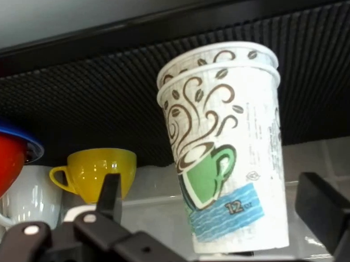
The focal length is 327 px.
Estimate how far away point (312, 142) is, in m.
0.454
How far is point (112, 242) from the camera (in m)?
0.096
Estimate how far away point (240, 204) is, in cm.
19.4
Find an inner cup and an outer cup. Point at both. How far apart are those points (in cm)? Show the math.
Inner cup: pixel (214, 59), depth ≈ 20.3 cm
Outer cup: pixel (258, 152), depth ≈ 19.7 cm
Difference in the image plane ≈ 6.3 cm
Depth difference = 20.3 - 19.7 = 0.6 cm
Distance = sqrt(difference in the image plane^2 + depth difference^2) = sqrt(6.3^2 + 0.6^2) = 6.3 cm
